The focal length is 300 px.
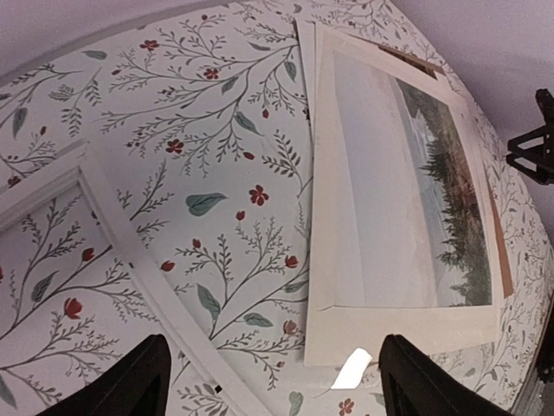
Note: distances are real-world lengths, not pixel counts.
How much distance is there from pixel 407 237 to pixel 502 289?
0.692 feet

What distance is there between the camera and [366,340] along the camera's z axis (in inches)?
9.20

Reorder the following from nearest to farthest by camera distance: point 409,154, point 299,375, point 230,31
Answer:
point 299,375, point 230,31, point 409,154

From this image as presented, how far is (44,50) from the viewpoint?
0.215 meters

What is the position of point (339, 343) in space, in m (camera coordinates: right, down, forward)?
(0.055, 0.117, 0.225)

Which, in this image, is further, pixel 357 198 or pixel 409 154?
pixel 409 154

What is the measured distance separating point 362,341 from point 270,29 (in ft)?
1.158

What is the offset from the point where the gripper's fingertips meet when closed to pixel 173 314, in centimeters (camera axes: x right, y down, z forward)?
(-7.2, 2.7, 9.9)

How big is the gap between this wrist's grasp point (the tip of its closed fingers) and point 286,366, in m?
0.135

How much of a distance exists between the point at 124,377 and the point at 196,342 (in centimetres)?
14.0

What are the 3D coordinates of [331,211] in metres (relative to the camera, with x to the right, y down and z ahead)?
(0.051, 0.007, 0.261)

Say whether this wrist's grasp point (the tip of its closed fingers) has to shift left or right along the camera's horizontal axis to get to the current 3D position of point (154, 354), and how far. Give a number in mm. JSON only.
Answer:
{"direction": "left", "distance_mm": 39}

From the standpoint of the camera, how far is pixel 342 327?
0.755 feet

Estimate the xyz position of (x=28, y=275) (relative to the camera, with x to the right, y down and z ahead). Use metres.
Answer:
(-0.182, 0.053, 0.162)

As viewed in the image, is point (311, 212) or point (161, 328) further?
point (311, 212)

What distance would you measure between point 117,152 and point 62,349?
159mm

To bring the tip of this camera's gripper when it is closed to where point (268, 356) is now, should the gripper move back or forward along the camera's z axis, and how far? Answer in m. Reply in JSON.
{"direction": "forward", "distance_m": 0.111}

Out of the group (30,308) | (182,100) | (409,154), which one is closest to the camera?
(30,308)

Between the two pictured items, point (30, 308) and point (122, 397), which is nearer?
point (122, 397)

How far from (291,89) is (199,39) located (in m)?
0.115

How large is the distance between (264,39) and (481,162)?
37.0cm

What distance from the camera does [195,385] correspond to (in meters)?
0.180

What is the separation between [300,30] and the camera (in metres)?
0.331

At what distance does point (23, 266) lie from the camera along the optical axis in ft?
0.531

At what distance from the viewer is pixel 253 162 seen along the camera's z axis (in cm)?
25.2

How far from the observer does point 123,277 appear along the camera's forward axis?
18.8 centimetres

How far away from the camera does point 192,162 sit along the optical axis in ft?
0.765
